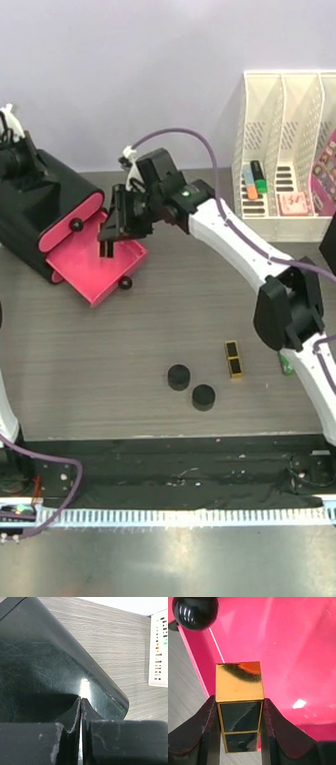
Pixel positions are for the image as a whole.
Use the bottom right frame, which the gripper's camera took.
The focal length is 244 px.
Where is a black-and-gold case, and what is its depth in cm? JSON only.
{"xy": [239, 699], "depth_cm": 12.3}
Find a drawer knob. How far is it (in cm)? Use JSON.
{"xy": [195, 609], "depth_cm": 15.2}
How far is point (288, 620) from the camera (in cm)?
21.5
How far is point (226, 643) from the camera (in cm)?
25.8
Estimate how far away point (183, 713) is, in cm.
44.2
